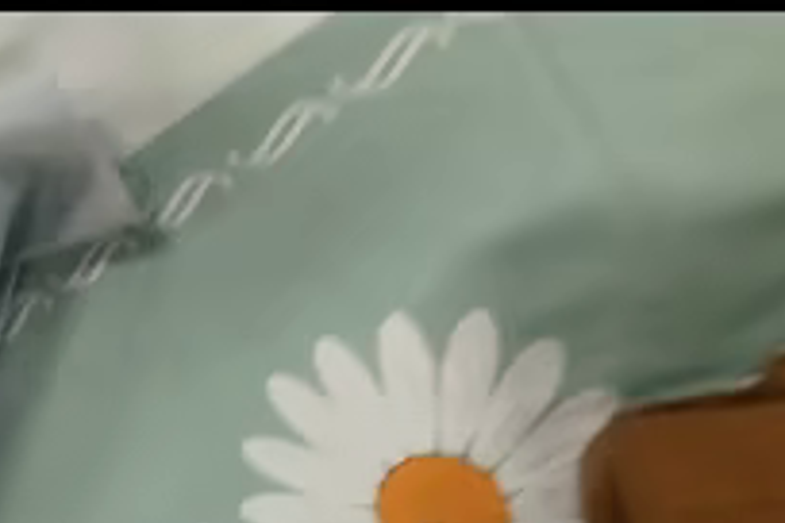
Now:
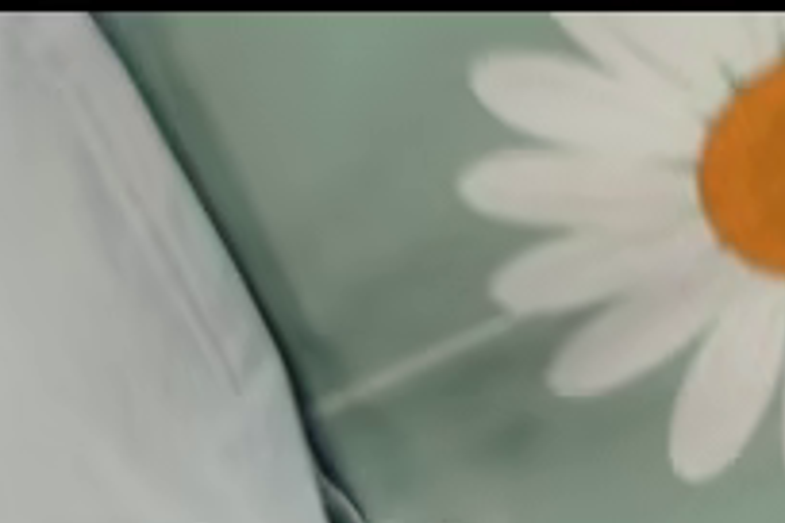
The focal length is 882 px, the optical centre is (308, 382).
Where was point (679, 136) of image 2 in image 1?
[376, 478]
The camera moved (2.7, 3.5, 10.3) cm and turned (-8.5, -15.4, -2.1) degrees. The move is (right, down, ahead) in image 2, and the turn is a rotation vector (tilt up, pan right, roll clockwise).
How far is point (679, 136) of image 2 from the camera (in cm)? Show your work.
In image 1: (376, 478)
Lens distortion: small
With the camera's turn undone = (376, 478) rotated by (8.5, 15.4, 2.1) degrees = (624, 355)
Disparity in y = 355 - 136 = 219 px
Pixels from centre = 355 - 382 = -27 px
Depth = (focal length × move down - pixels from centre × move ahead) / disparity = (882 × 3.5 - (-27) × 10.3) / 219 = (3087 - (-278.1)) / 219 = 3365.1 / 219 = 15.4 cm
